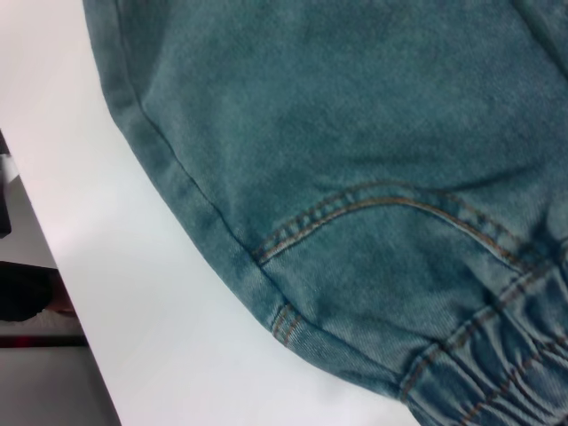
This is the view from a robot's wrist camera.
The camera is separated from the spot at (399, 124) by 22 centimetres.
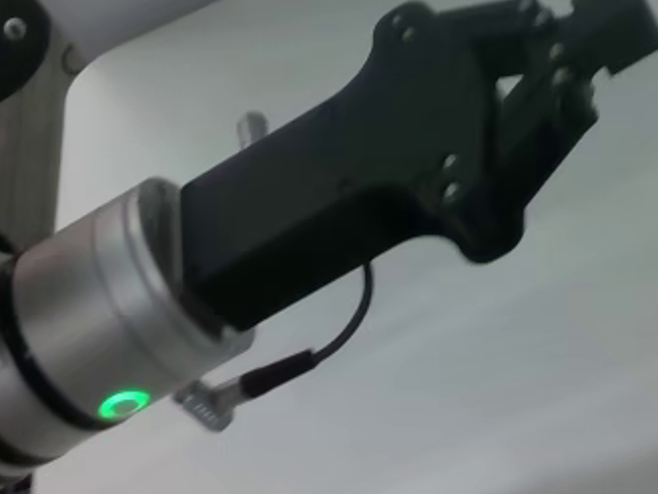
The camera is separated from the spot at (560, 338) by 42 centimetres.
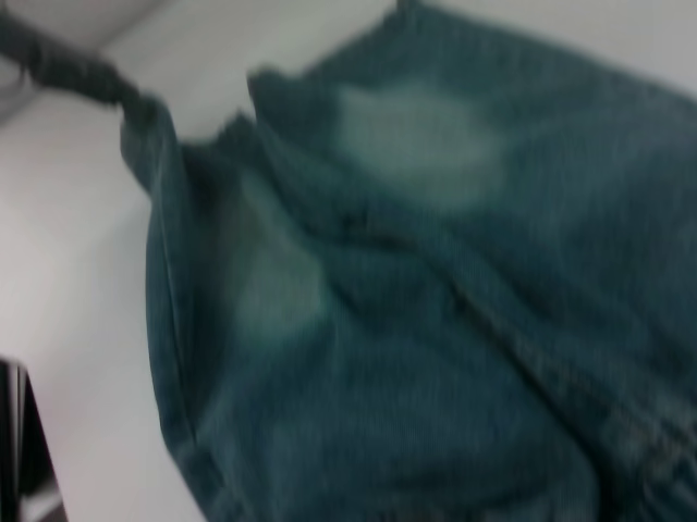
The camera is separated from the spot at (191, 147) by 59 centimetres.
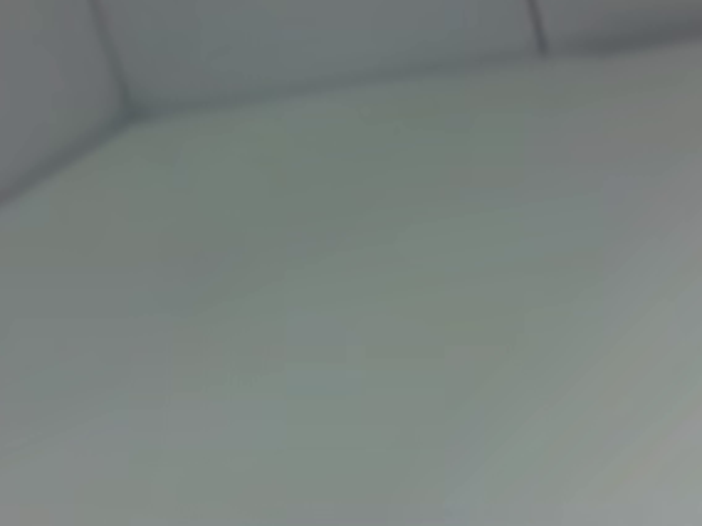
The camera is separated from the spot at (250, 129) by 109 centimetres.
